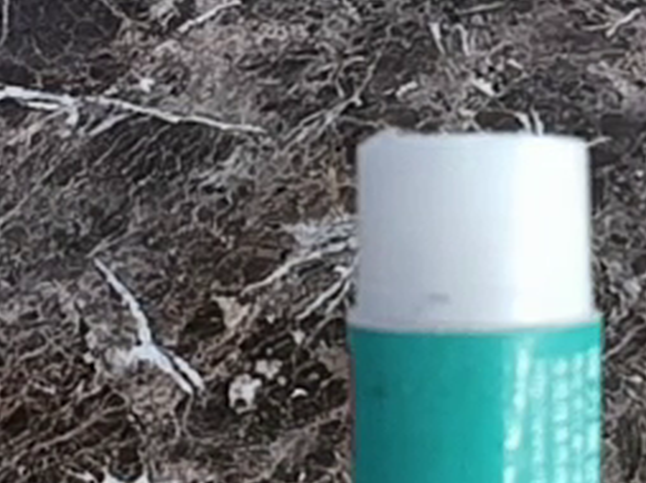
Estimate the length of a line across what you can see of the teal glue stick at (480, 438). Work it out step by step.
Real size ~ 2.2 cm
Opposite edges: (354, 438), (598, 438)
Apparent size = 598 - 354 = 244 px
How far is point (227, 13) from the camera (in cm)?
45.2
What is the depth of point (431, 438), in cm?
7.0
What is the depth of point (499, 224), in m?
0.073
